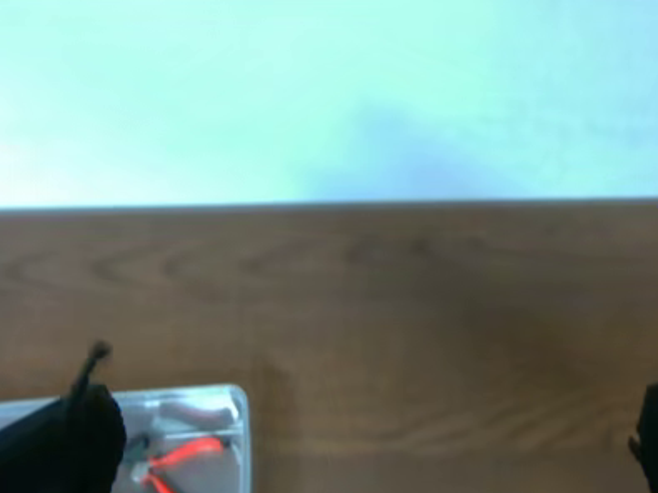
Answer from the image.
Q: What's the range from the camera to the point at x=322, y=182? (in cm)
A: About 73.8 cm from the camera.
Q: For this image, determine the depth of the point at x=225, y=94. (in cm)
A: Maybe 62.1 cm.
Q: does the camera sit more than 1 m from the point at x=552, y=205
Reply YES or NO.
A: NO
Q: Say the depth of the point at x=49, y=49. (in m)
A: 0.576 m or so.
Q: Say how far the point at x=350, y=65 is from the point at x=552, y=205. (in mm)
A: My estimate is 385 mm.
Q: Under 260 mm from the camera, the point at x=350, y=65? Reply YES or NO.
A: NO
